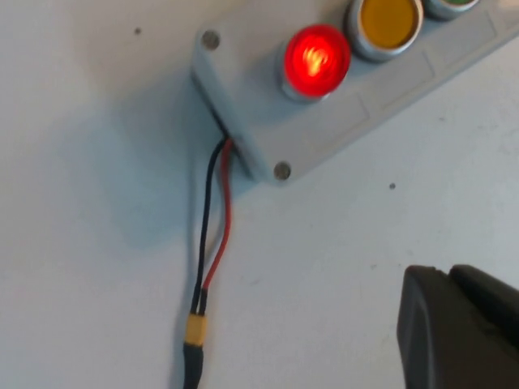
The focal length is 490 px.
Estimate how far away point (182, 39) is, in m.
0.26
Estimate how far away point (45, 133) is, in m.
0.25
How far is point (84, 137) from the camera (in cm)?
25.4
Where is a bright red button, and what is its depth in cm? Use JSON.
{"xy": [318, 54], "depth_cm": 18.2}
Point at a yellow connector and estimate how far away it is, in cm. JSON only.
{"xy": [197, 323], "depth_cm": 25.9}
